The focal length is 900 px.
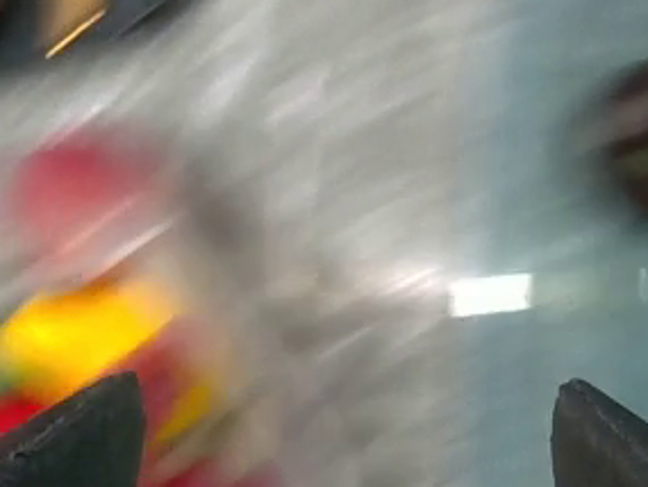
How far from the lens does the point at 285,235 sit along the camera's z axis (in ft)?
1.374

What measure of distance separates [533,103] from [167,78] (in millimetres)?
195

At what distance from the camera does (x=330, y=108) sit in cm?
41.4

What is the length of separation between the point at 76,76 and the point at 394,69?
19.3 centimetres

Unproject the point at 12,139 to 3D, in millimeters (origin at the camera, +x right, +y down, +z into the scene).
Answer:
(-176, -58, 517)

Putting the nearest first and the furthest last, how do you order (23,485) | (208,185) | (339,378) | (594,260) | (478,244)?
(23,485) → (594,260) → (478,244) → (339,378) → (208,185)

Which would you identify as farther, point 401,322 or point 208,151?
point 208,151

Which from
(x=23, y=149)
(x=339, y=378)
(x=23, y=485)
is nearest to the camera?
(x=23, y=485)

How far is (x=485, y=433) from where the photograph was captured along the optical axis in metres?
0.359

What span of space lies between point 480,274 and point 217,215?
13.9 cm

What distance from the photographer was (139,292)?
388mm

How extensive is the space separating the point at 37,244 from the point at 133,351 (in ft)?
0.241

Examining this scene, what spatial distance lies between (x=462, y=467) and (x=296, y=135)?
170 millimetres

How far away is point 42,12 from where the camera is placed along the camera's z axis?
512 mm

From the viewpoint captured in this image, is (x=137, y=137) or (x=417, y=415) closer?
(x=417, y=415)

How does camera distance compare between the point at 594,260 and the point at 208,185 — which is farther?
the point at 208,185

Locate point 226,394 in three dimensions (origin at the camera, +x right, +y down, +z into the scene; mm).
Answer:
(-43, 67, 398)

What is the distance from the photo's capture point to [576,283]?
348 millimetres

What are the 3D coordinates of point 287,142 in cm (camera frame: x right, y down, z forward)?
(-1.7, -4.7, 42.4)

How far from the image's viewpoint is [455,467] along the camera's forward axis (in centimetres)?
36.4

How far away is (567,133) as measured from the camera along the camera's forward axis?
0.357 metres

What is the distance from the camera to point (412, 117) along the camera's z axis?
0.393 m

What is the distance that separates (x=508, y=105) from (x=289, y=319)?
0.448 ft
